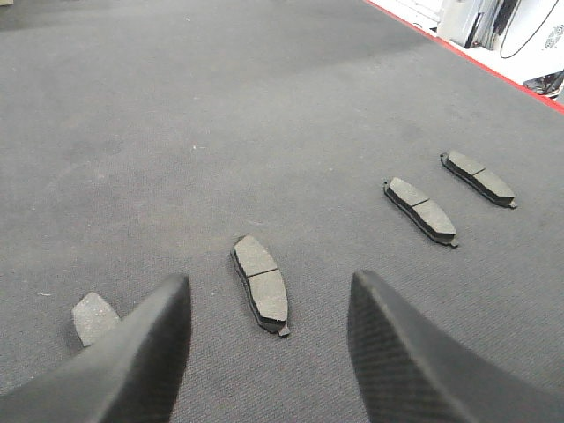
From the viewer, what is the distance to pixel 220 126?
0.609m

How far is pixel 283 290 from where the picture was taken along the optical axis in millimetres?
404

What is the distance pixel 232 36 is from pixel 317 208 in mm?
477

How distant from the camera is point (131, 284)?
40.8 centimetres

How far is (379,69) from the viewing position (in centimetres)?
79.5

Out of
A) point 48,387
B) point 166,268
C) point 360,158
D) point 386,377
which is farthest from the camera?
point 360,158

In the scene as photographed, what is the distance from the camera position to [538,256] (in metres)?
0.491

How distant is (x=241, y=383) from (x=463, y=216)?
0.334 metres

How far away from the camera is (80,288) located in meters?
0.399

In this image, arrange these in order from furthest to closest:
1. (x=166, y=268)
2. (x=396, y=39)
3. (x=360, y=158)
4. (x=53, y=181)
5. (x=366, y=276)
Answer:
(x=396, y=39), (x=360, y=158), (x=53, y=181), (x=166, y=268), (x=366, y=276)

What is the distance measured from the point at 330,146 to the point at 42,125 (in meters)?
0.380

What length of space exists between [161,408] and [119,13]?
0.900 metres

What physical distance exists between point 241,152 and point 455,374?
1.666 feet

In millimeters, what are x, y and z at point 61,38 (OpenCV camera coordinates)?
(-359, -267, 753)

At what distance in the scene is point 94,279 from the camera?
407 mm

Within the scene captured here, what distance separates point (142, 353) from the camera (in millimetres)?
83

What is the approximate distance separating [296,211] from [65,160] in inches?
11.14

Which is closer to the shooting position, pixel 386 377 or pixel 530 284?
pixel 386 377

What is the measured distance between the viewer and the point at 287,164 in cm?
56.2

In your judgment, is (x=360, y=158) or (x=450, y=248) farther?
(x=360, y=158)

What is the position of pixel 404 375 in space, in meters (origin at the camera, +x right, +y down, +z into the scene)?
(0.025, 0.034, 0.082)

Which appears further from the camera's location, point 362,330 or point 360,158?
point 360,158

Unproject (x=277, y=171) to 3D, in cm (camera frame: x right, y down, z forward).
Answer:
(0.9, -2.7, 54.9)
